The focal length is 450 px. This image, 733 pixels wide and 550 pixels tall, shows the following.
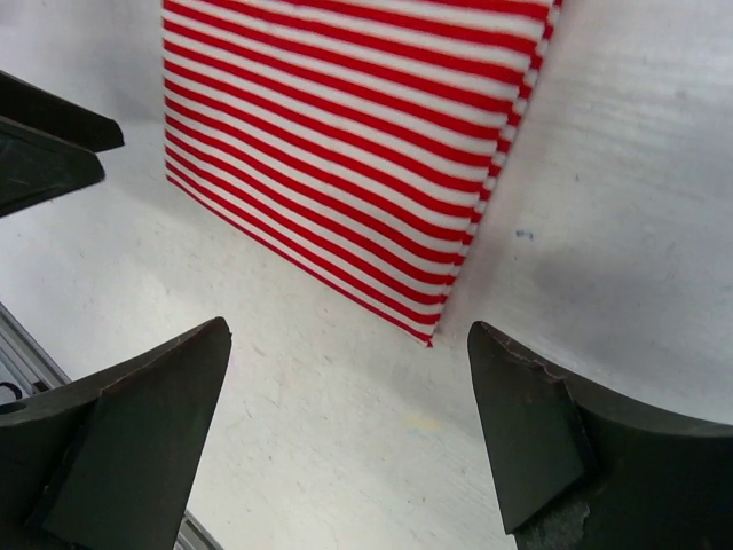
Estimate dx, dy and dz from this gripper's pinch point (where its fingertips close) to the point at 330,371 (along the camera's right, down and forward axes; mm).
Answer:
(-14, 34, 105)

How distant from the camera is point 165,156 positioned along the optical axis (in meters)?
0.29

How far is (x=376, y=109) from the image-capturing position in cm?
19.1

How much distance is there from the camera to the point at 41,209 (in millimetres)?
455

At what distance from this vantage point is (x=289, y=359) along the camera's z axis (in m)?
0.27

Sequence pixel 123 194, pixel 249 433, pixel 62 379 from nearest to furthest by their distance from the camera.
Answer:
1. pixel 249 433
2. pixel 123 194
3. pixel 62 379

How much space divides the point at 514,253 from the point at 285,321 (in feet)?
0.47

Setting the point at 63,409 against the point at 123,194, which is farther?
the point at 123,194

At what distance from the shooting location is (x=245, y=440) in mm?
322

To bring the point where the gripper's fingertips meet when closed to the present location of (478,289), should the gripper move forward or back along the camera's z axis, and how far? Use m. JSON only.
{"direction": "forward", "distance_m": 0.041}

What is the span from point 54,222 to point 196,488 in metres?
0.29

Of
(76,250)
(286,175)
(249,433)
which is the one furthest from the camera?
(76,250)

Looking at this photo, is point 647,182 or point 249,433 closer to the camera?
point 647,182

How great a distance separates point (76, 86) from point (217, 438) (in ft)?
0.99

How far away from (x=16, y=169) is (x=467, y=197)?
0.18 meters

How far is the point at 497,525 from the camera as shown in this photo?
0.690 ft

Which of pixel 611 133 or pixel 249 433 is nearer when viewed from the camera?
pixel 611 133

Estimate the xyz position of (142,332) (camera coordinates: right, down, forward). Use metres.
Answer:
(-0.192, 0.043, 0.381)

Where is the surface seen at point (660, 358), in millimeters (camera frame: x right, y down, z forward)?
(103, 27, 156)

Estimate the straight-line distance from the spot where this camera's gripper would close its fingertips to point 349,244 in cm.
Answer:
7.6

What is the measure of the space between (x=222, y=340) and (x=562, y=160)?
133mm

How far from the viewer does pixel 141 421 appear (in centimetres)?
9.2

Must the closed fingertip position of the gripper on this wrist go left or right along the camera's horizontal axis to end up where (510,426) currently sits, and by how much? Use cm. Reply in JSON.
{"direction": "right", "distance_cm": 4.1}

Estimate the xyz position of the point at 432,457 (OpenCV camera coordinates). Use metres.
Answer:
(0.033, 0.088, 0.225)

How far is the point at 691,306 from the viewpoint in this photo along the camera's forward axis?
5.78 inches

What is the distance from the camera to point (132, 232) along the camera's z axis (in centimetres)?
35.4

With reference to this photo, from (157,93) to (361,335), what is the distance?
21.3 cm
